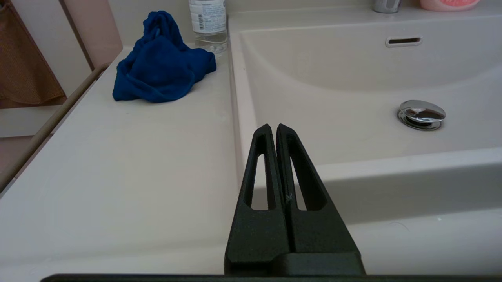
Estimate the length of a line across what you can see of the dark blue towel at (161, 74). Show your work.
Physical size ≈ 9.3 cm
Edges: (133, 48), (184, 95)
Size in the image = sqrt((184 - 133)^2 + (95 - 48)^2) = 69 px
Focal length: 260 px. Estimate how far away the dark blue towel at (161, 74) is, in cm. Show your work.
Depth = focal length * physical size / size in the image = 260 * 9.3 / 69 = 35.0 cm
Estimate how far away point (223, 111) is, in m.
0.330
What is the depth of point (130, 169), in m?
0.257
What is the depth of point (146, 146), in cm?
28.2
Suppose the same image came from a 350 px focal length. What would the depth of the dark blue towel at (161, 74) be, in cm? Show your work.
Depth = focal length * physical size / size in the image = 350 * 9.3 / 69 = 47.2 cm
